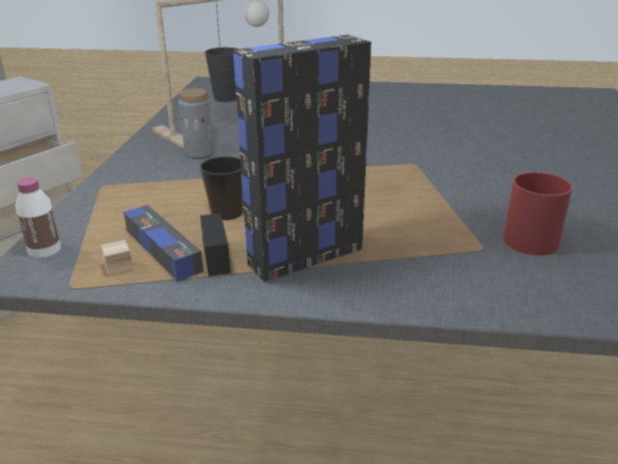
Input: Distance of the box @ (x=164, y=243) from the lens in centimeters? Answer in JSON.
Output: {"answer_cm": 91.3}
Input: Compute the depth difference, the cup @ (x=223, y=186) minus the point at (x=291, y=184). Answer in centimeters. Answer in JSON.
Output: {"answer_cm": 17.6}
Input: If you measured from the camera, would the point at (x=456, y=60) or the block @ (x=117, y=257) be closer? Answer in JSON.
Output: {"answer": "block @ (x=117, y=257)"}
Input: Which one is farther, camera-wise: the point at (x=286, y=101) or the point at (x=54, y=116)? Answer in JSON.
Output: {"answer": "point at (x=54, y=116)"}
